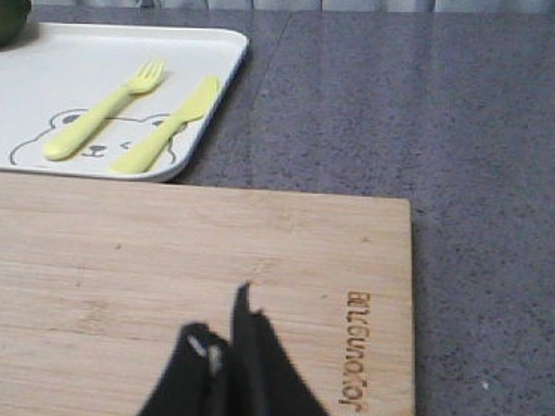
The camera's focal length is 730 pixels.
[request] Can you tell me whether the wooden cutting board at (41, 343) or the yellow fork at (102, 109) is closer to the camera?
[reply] the wooden cutting board
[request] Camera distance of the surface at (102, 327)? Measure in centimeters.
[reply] about 32.8 cm
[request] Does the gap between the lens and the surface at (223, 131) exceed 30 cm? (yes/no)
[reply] yes
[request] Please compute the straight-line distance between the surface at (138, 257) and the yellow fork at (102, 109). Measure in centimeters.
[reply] about 19.5 cm
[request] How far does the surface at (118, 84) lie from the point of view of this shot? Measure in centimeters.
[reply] about 59.0 cm
